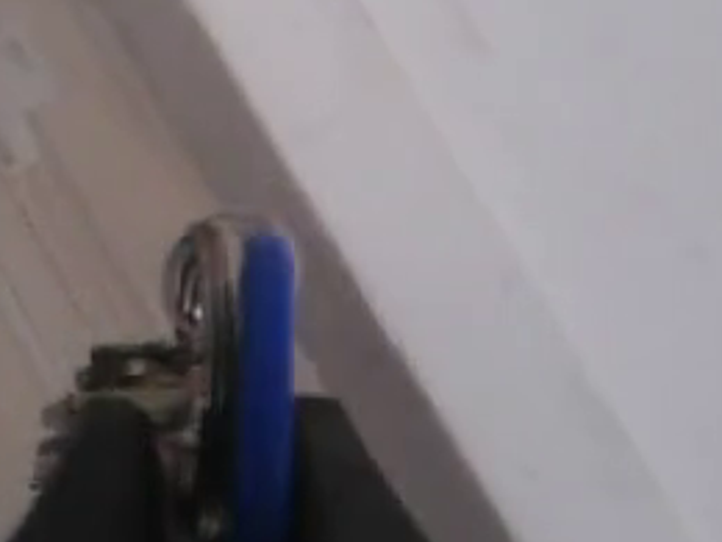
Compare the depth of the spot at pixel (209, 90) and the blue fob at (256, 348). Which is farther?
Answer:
The spot at pixel (209, 90).
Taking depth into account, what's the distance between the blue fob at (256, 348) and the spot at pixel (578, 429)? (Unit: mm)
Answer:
54 millimeters.
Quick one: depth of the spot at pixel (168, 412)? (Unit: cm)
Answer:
11 centimeters.
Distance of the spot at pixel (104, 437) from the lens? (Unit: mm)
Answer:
107 millimeters.
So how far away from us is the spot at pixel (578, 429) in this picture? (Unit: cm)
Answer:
15 centimeters.
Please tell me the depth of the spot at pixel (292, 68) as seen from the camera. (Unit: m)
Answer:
0.14 meters.
